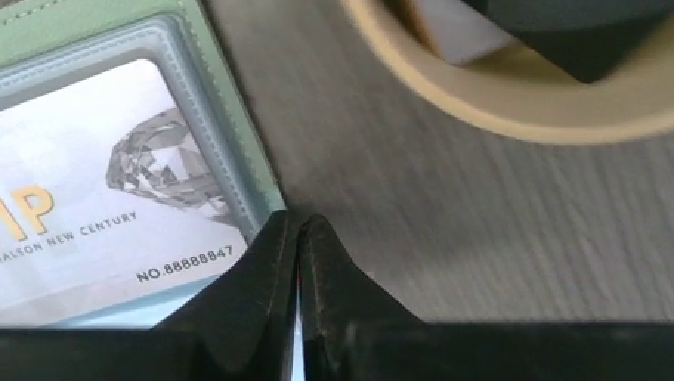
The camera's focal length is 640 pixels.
- Which object lies further away from the lens, the spot at pixel (469, 114) or the pale VIP credit card at (28, 217)?
= pale VIP credit card at (28, 217)
- What's the camera's distance to the spot at pixel (322, 299)? Use cm. Number only.
= 9.3
- Compute the depth of the spot at pixel (553, 8) in camera coordinates. Use cm. Number only.
= 10.0
